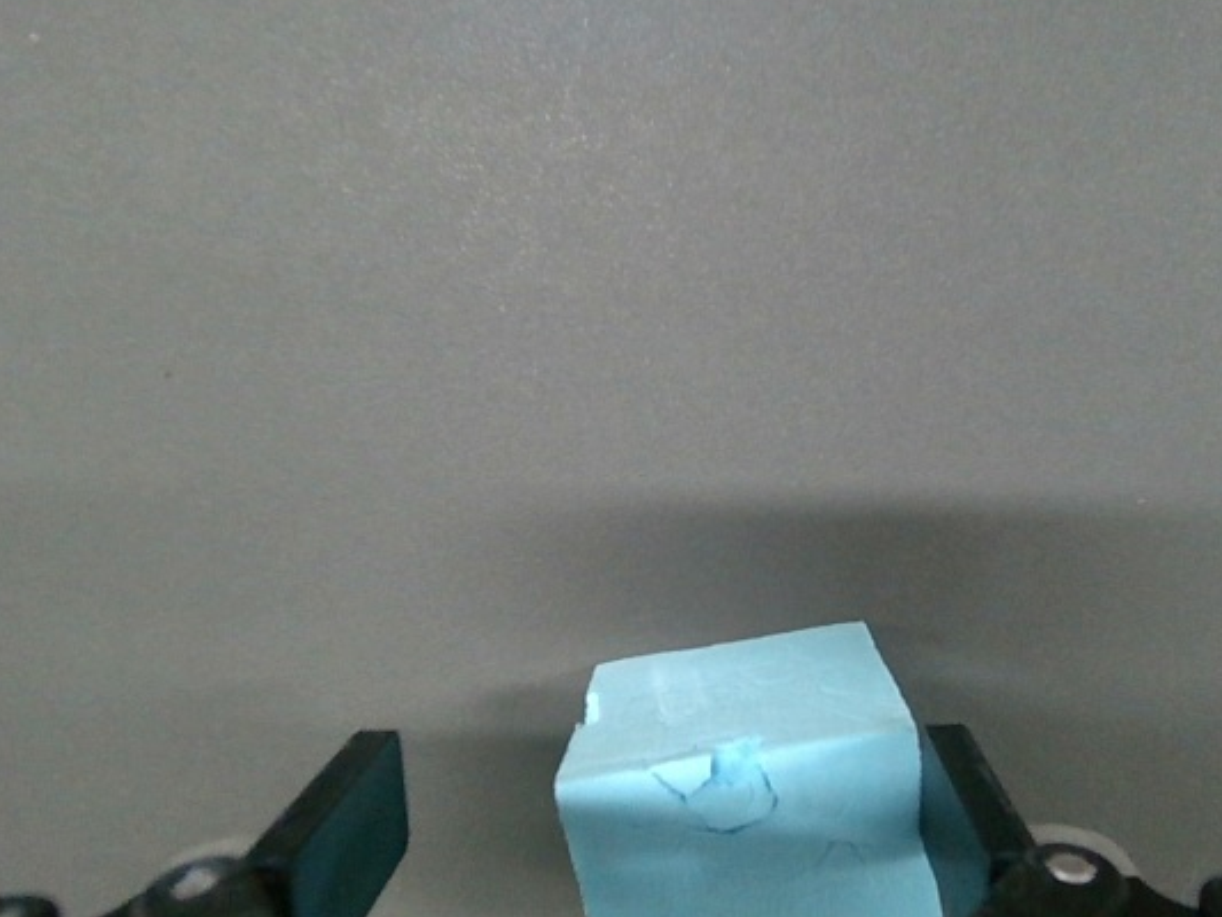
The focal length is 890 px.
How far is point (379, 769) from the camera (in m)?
0.142
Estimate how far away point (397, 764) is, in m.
0.150
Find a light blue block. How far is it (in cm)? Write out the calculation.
Location: (739, 778)
Edges: (572, 852), (919, 795)
Size in pixels = √((919 − 572)² + (852 − 795)²) = 352 px
Real size ≈ 5.8 cm
Distance from the camera = focal length × real size ÷ size in pixels = 890 × 5.8 ÷ 352 = 14.7 cm
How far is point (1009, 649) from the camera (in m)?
0.198
